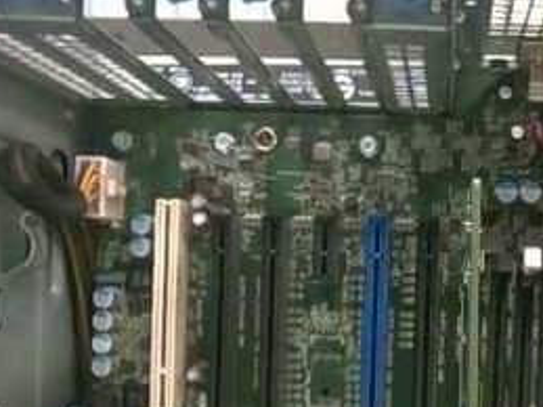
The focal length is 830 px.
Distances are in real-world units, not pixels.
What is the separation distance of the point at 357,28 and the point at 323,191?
11.3 cm

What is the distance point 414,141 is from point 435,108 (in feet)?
0.057

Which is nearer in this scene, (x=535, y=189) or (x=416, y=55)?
(x=416, y=55)

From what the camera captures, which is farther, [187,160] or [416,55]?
[187,160]

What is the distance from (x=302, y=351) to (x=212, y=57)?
0.122 meters

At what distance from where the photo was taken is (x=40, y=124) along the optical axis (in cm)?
33.0

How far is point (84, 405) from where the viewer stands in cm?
32.6

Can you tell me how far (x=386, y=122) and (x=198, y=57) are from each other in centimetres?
9.1

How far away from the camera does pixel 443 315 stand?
0.322 m

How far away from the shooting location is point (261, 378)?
0.329 metres

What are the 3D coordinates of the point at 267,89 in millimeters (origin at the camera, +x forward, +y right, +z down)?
(317, 0, -41)

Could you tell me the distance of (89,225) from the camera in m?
0.351

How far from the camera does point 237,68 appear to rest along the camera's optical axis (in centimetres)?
29.0

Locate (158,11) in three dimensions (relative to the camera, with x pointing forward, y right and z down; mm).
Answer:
(244, -30, -52)

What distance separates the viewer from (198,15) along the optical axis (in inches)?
9.51

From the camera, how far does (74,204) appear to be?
12.07 inches

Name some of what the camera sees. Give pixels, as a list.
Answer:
- stick (474, 384)

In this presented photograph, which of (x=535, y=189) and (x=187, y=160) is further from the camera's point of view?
(x=187, y=160)
